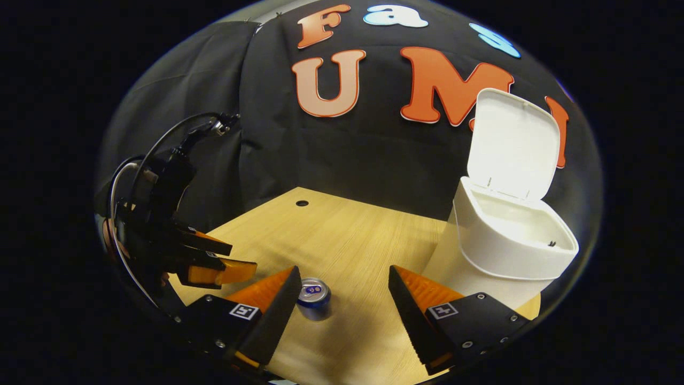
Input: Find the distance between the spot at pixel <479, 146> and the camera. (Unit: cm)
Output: 20.3 centimetres
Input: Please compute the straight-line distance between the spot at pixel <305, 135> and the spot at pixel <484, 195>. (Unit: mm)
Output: 653 millimetres
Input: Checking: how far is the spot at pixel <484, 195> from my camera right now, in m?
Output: 0.222 metres
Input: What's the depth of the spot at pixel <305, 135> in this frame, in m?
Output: 0.649 metres
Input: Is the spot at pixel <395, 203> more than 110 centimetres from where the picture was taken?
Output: no
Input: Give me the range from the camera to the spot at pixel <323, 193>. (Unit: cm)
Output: 79.3 centimetres
